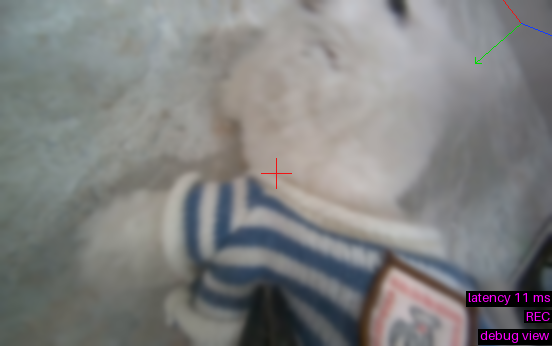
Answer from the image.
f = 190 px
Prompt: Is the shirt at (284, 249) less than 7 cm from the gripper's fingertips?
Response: yes

